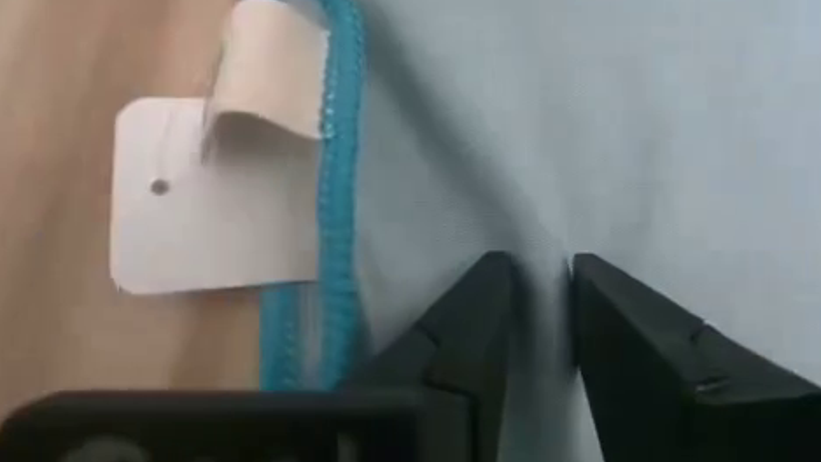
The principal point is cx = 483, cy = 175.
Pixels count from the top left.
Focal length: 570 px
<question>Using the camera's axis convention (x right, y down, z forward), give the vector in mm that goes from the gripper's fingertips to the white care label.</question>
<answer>-61, -22, -2</answer>
